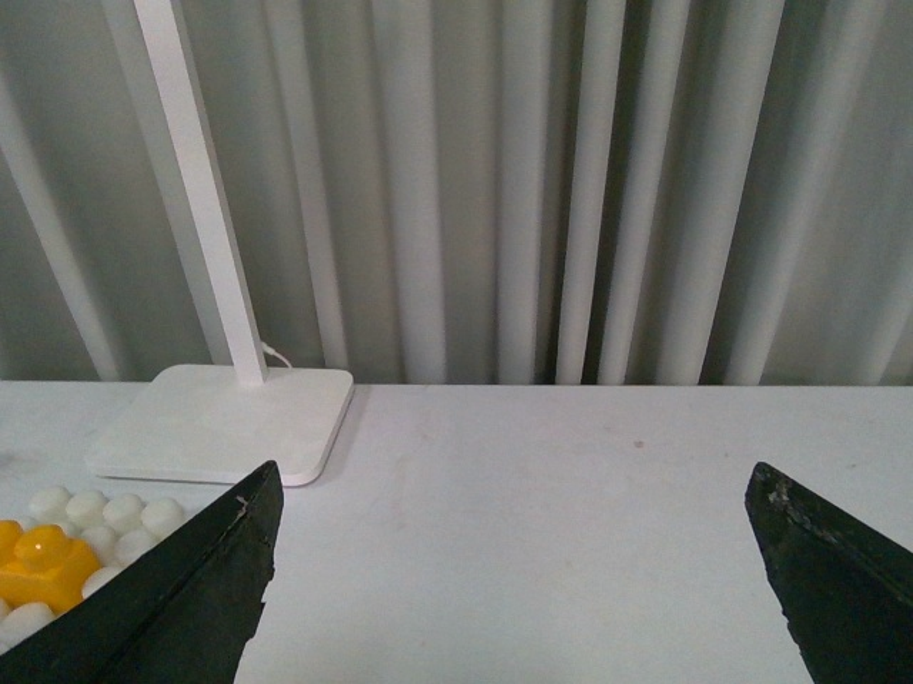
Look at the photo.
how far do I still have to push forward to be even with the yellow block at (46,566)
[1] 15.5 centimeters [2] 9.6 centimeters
1
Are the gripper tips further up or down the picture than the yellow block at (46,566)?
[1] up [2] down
1
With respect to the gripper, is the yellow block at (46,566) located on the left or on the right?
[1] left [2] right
1
